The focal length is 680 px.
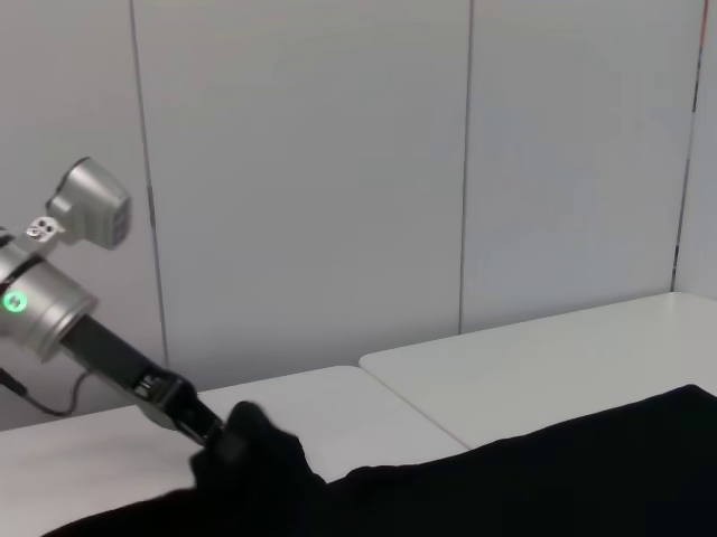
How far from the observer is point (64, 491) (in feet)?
1.847

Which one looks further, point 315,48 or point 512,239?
point 512,239

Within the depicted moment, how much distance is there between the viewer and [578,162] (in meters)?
0.945

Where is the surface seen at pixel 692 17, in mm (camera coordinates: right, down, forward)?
(458, -354, 956)

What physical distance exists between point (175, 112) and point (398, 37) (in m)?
0.269

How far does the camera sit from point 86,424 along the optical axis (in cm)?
67.7

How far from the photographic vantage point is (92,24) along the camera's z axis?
26.49 inches

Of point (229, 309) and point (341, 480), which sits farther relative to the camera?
point (229, 309)

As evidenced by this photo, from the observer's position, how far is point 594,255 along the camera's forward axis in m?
1.005

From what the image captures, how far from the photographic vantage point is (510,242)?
36.91 inches

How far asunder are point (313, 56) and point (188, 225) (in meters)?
0.235

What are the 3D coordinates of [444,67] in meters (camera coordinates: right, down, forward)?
(0.096, -0.245, 0.823)

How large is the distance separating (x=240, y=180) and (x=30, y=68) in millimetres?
231

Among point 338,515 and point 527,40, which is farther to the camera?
point 527,40

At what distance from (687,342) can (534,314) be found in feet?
0.667

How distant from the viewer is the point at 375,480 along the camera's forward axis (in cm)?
56.1

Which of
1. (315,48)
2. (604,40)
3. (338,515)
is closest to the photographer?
(338,515)

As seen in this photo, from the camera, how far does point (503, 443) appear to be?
0.617 meters

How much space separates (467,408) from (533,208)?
0.354m

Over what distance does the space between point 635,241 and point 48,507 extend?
33.52 inches

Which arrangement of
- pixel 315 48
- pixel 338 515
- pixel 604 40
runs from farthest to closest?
pixel 604 40 → pixel 315 48 → pixel 338 515

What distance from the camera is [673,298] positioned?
1.054m

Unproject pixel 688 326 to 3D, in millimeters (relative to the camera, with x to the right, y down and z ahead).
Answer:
(440, 76, 933)
